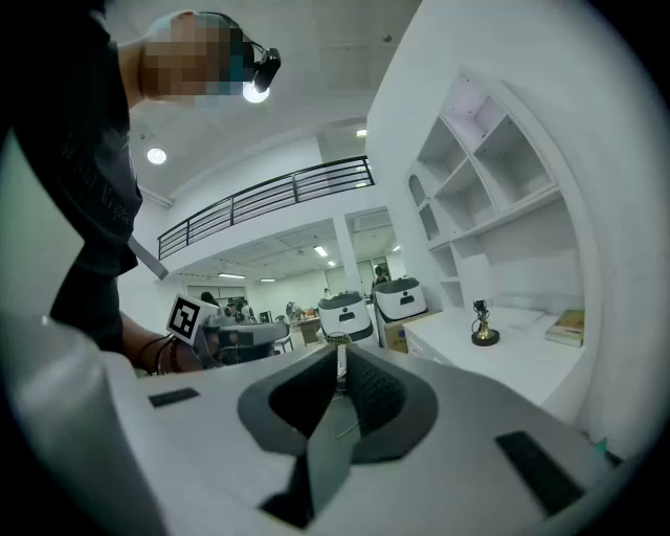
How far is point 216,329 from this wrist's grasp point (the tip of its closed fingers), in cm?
21.4

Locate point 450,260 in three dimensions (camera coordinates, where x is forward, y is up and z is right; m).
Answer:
(1.105, 0.048, 0.909)

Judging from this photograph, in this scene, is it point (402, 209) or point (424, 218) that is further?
point (402, 209)

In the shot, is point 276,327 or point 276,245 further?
point 276,245

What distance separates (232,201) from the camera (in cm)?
336.8

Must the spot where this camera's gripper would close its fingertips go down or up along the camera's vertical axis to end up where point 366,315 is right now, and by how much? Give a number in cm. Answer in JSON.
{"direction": "down", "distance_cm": 49.6}

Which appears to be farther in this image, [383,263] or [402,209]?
[383,263]

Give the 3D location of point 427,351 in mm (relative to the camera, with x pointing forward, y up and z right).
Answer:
(699, -444, 472)

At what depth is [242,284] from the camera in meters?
5.651

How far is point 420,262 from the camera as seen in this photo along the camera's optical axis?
192.9 cm

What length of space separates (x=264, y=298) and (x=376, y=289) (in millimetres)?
4950

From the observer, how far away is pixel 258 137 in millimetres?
3097

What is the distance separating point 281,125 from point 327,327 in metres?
4.441

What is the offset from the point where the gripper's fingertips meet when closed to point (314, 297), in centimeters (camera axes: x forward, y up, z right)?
(518.7, -102.9, -75.6)

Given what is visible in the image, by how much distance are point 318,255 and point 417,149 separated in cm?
393.3

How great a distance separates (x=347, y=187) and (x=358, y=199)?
0.512 meters

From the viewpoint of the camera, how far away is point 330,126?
3.203 meters

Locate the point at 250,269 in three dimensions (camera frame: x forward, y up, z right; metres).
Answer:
(5.066, -0.118, -2.980)

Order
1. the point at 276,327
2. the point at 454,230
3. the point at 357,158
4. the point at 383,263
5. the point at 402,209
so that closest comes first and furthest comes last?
the point at 276,327 → the point at 454,230 → the point at 402,209 → the point at 357,158 → the point at 383,263

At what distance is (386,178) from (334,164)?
144.9 centimetres

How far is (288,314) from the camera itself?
204.24 inches

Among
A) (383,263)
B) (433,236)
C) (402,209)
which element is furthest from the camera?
(383,263)

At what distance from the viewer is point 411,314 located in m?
1.589

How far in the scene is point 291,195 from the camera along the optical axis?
3.161 meters

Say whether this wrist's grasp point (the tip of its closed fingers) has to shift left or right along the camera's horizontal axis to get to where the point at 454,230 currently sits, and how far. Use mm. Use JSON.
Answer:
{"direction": "right", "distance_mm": 763}

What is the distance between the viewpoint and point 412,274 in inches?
89.16

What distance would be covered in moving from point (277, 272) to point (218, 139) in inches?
172.48
